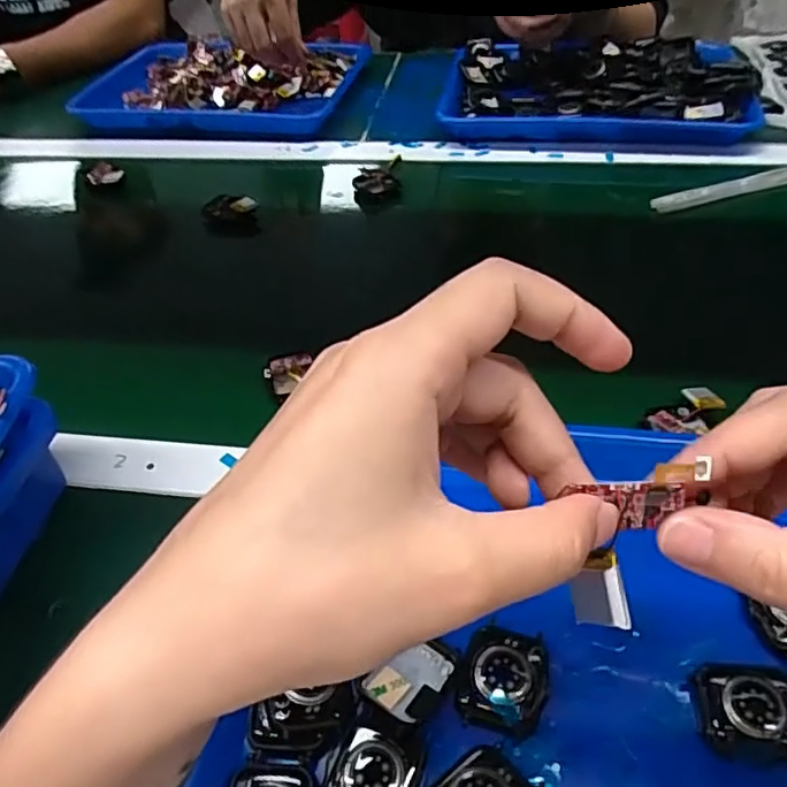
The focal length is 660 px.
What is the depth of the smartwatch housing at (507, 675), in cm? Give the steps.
Edge pixels: (501, 627), (501, 734)
Real size: about 4.8 cm
Size in the image = 734 - 627 = 107 px
Distance from the camera = focal length * real size / size in the image = 660 * 4.8 / 107 = 29.6 cm
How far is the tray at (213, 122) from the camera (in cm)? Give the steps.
Edge pixels: (79, 92), (347, 94)
Real size: about 34.2 cm
Size in the image = sqrt((347 - 79)^2 + (94 - 92)^2) = 268 px
Distance from the camera = focal length * real size / size in the image = 660 * 34.2 / 268 = 84.2 cm
